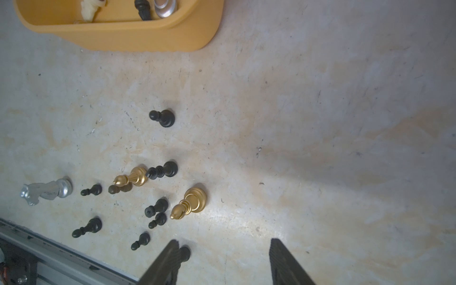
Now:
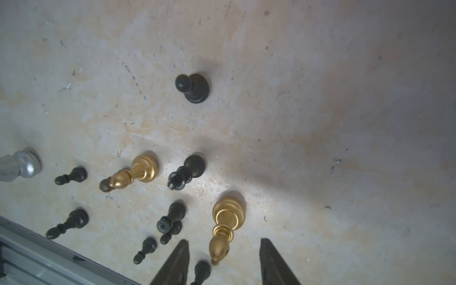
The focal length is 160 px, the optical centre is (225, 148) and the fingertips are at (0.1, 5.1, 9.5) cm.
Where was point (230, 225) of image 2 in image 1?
[191, 202]
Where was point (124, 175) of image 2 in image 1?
[122, 177]
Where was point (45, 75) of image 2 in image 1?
[79, 126]
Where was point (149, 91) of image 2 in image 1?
[140, 125]
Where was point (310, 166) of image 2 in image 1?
[243, 155]
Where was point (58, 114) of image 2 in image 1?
[85, 150]
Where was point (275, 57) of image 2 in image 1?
[209, 93]
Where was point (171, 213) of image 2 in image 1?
[156, 205]
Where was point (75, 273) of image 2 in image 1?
[90, 278]
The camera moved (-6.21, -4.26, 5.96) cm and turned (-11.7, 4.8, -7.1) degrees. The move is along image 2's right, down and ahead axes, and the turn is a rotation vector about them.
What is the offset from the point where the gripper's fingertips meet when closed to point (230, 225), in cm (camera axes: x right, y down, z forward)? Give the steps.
Same point in image 1: (191, 202)
Lens distortion: small
Without the rotation = (191, 202) rotated by (11.7, -4.8, 7.1) degrees = (174, 163)
Shift in y = 163 − 225 = -62 px
Pixels from centre = 163 − 148 = 15 px
Depth = (focal length × move down − pixels from centre × move ahead) ÷ shift = (160 × (-4.26) − 15 × 5.96) ÷ (-62) = (-681.6 − 89.4) ÷ (-62) = -771 ÷ (-62) = 12.4 cm
Right of the camera ≈ 0.4 cm
Down from the camera ≈ 5.5 cm
From the fingertips = (right, down, depth) − fingertips = (0.4, 5.5, 12.4) − (0.1, 5.1, 9.5) = (0.3, 0.4, 2.9) cm
Is that point where the fingertips would close? no
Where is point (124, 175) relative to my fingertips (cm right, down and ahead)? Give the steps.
Same point in image 1: (122, 177)
Lens distortion: small
Without the rotation = (122, 177) rotated by (11.7, -4.8, 7.1) degrees = (102, 130)
Shift in y = 130 − 175 = -45 px
Pixels from centre = 130 − 148 = -18 px
Depth = (focal length × move down − pixels from centre × move ahead) ÷ shift = (160 × (-4.26) − (-18) × 5.96) ÷ (-45) = (-681.6 − (-107.28)) ÷ (-45) = -574.32 ÷ (-45) = 12.8 cm
Right of the camera ≈ -8.1 cm
Down from the camera ≈ 2.0 cm
From the fingertips = (right, down, depth) − fingertips = (-8.1, 2.0, 12.8) − (0.1, 5.1, 9.5) = (-8.2, -3.1, 3.3) cm
Is that point where the fingertips would close? no
